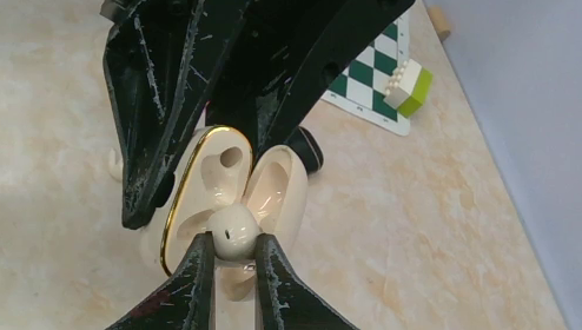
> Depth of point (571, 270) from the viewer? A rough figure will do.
roughly 64 cm
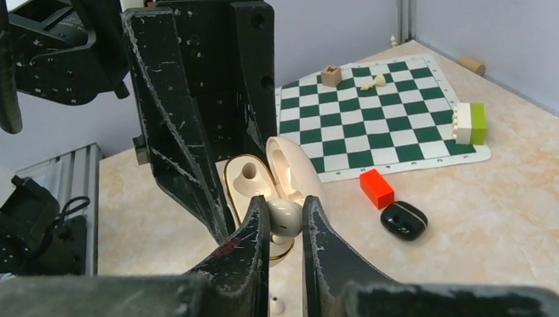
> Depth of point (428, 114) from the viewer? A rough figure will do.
roughly 61 cm
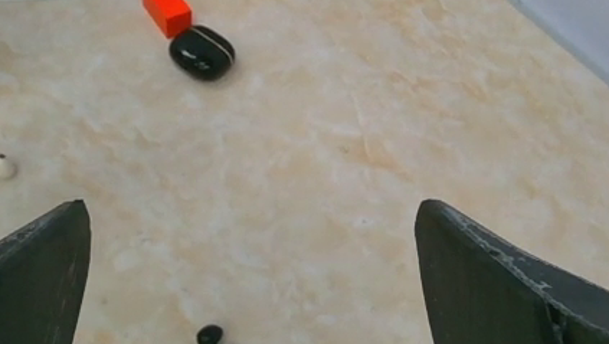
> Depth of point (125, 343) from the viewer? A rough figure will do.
roughly 40 cm
